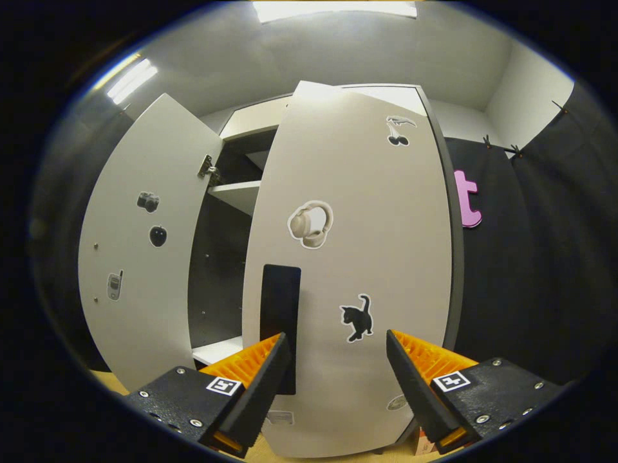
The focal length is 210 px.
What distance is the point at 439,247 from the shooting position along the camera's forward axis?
23.0cm

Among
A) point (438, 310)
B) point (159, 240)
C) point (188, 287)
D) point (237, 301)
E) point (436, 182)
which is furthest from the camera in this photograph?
point (237, 301)

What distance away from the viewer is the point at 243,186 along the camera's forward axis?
0.43 meters

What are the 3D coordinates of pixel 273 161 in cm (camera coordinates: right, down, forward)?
(-5.2, -11.4, 27.8)

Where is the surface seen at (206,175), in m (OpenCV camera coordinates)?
(-0.249, -0.152, 0.437)

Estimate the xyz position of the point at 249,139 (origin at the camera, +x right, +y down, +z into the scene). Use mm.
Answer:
(-159, -266, 465)

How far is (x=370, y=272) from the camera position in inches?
9.42

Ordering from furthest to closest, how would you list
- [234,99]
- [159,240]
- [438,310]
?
1. [234,99]
2. [159,240]
3. [438,310]

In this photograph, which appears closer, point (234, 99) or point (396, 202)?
point (396, 202)

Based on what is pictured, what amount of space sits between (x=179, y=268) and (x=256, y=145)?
0.39 meters

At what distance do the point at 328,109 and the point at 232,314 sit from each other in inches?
25.19

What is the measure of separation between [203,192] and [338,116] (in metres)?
0.35

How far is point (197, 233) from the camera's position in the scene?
436 mm

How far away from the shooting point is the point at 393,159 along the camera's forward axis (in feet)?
0.90

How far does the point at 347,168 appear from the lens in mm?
273

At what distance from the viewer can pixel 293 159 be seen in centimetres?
27.8

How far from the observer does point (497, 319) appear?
44.7 cm

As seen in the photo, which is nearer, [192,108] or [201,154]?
[201,154]

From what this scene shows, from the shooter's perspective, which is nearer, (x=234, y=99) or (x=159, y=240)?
(x=159, y=240)

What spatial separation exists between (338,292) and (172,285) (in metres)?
0.35

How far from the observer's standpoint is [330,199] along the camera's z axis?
0.26 metres

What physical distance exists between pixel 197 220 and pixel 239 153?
25.4 cm

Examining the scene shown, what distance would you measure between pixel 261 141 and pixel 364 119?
28.6 cm
